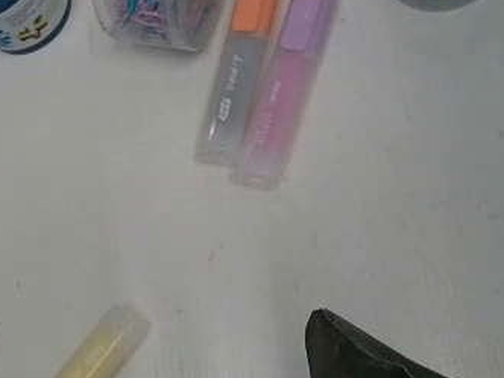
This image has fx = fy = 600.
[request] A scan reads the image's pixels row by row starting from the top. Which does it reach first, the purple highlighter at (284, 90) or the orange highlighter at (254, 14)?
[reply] the orange highlighter
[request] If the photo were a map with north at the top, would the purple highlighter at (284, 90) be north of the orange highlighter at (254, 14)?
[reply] no
